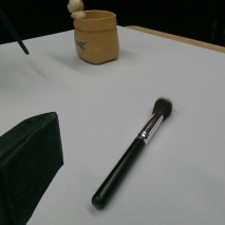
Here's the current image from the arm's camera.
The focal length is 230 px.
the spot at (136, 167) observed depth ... 20.1 cm
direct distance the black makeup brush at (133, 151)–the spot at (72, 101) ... 13.7 cm
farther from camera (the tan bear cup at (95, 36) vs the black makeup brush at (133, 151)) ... the tan bear cup
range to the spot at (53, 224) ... 16.7 cm
